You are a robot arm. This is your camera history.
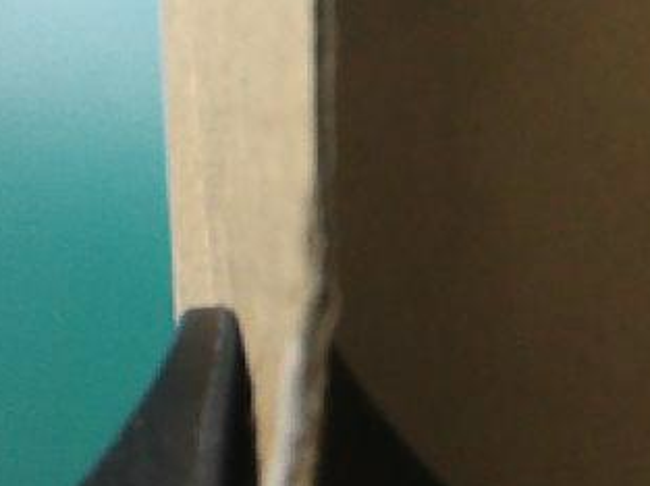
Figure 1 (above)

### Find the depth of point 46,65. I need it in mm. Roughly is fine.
437 millimeters

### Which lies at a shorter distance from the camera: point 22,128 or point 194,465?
Point 194,465

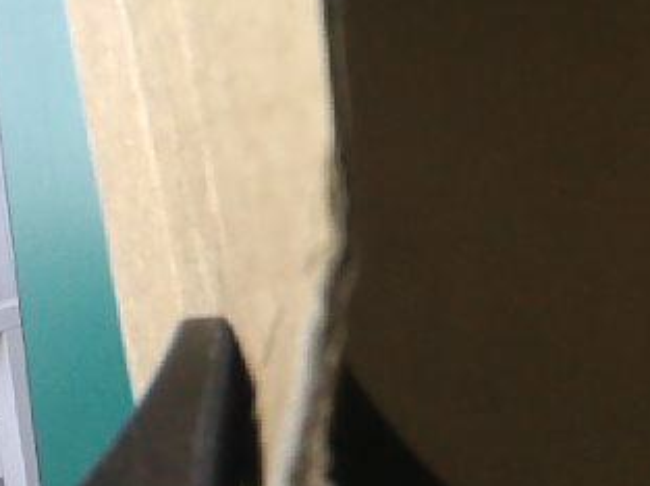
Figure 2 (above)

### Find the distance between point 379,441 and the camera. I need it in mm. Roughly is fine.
89 millimeters

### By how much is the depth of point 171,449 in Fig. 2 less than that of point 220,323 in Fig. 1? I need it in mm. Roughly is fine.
25 millimeters

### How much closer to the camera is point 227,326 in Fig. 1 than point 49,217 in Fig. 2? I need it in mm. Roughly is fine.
467 millimeters

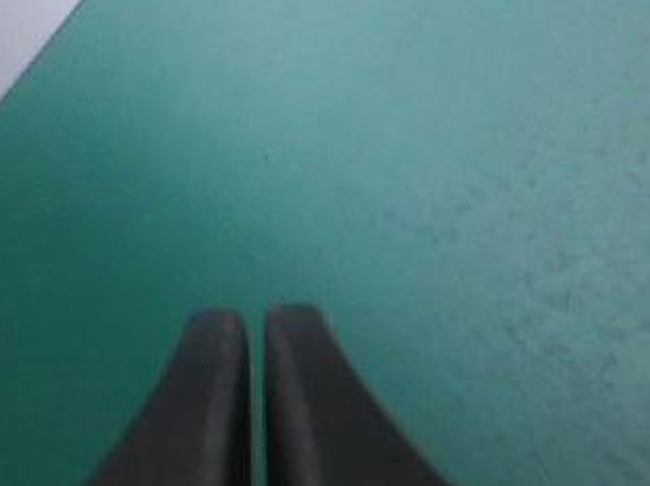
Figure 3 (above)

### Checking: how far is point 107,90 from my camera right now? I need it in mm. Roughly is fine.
533 millimeters

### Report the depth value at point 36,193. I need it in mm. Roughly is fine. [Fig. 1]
454 millimeters

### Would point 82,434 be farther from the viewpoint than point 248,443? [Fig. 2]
Yes

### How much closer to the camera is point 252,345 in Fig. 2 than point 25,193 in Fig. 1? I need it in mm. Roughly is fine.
355 millimeters

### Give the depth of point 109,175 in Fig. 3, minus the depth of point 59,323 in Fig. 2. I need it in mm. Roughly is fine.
-82 millimeters

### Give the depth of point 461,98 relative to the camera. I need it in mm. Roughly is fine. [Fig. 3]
426 millimeters

